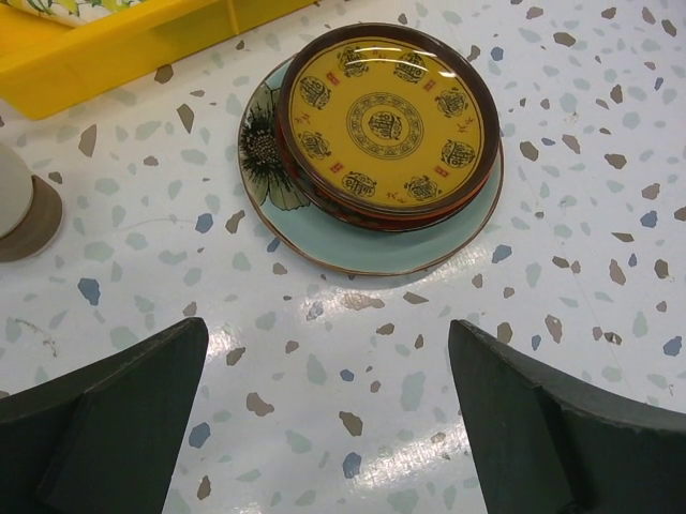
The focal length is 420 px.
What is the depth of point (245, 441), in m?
0.27
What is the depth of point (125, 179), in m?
0.31
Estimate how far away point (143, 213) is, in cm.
30.2
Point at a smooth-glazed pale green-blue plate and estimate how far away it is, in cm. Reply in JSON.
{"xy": [332, 243], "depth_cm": 29.0}
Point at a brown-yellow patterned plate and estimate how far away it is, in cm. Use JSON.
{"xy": [389, 118], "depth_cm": 29.3}
